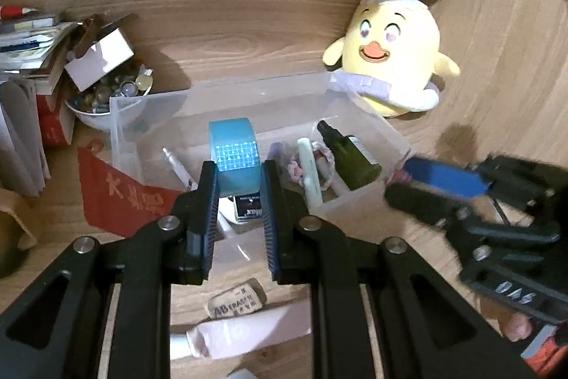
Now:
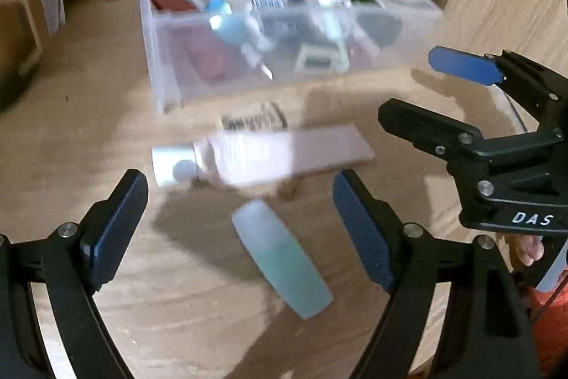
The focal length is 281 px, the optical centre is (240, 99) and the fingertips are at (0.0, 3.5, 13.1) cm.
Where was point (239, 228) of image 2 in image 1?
out of view
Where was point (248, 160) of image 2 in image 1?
[232, 338]
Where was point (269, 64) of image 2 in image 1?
[247, 245]
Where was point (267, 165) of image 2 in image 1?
[248, 339]
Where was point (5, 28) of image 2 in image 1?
out of view
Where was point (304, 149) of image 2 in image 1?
[280, 323]
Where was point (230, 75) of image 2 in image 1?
[212, 267]
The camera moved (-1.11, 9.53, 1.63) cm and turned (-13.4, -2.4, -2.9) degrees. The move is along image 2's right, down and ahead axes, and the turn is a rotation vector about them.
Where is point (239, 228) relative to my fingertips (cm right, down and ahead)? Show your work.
Same point in image 1: out of view, so can't triangulate
Estimated depth ~ 13.7 cm
Right of the camera ~ 0.0 cm
Down from the camera ~ 6.8 cm
From the fingertips = (right, down, depth) - fingertips = (0.0, 6.8, 13.7) - (0.0, 3.5, 13.1) = (0.0, 3.3, 0.6) cm
Between the fingers? no
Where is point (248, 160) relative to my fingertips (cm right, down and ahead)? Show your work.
Same point in image 1: (232, 338)
Lens distortion: too large to triangulate
Estimated depth ~ 16.4 cm
Right of the camera = (x - centre x) * depth / focal length = (248 - 240) * 16.4 / 281 = 0.5 cm
Down from the camera = (y - centre y) * depth / focal length = (160 - 99) * 16.4 / 281 = 3.6 cm
From the fingertips = (right, down, depth) - fingertips = (0.5, 3.6, 16.4) - (0.0, 3.5, 13.1) = (0.5, 0.1, 3.3) cm
Between the fingers? no
